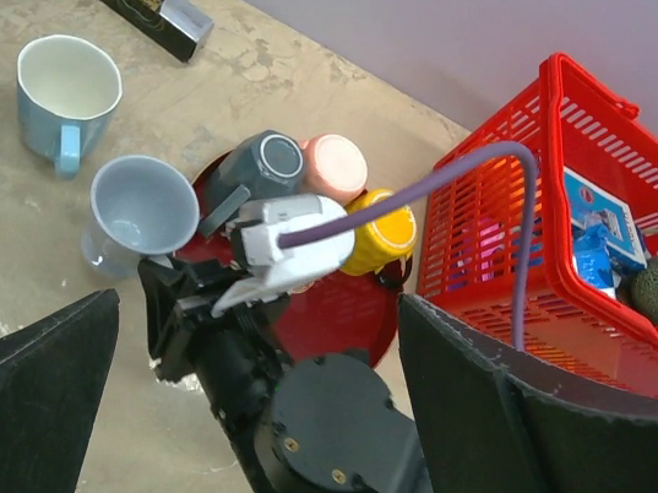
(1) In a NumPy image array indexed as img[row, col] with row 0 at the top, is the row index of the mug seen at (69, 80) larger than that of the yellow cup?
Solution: No.
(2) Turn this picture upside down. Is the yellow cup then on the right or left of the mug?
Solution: Left.
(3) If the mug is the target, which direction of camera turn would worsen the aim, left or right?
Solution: Right.
